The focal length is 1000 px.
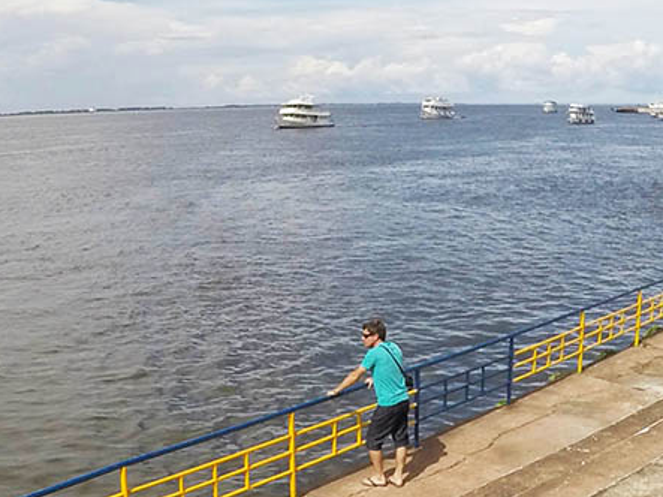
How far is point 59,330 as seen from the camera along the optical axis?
29.1 meters

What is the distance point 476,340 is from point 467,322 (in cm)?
218

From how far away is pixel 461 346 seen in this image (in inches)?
961

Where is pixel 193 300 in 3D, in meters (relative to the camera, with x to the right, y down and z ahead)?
(-4.28, 1.68, 32.47)

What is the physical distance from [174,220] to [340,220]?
9086 millimetres

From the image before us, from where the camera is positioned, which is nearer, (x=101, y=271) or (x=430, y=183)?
(x=101, y=271)

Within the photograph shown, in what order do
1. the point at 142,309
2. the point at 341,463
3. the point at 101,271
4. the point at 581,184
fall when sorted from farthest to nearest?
the point at 581,184, the point at 101,271, the point at 142,309, the point at 341,463

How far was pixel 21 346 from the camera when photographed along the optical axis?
27231 mm

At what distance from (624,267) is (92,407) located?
22.1 meters

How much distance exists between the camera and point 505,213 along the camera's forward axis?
54.4m

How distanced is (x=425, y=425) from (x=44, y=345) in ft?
43.1

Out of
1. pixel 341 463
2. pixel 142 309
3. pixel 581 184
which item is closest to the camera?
pixel 341 463

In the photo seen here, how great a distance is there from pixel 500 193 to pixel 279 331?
41.1 m

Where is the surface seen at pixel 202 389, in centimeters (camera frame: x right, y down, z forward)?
(-276, 313, 2231)

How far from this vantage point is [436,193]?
66597 mm

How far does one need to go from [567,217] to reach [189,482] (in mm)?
38656

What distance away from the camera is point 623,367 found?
17054mm

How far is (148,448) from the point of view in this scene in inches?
740

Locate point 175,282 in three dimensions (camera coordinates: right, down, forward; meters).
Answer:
(-5.34, 1.22, 35.87)

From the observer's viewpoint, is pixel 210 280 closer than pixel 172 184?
Yes

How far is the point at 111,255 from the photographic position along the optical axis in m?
42.8

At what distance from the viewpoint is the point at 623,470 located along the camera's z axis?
10738 millimetres

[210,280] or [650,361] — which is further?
[210,280]
